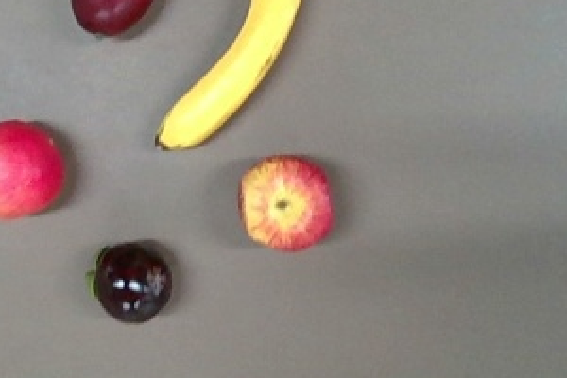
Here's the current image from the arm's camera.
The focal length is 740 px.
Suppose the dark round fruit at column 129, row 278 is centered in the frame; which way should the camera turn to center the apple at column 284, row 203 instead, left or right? right
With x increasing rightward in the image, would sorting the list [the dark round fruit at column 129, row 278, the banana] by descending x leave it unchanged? no
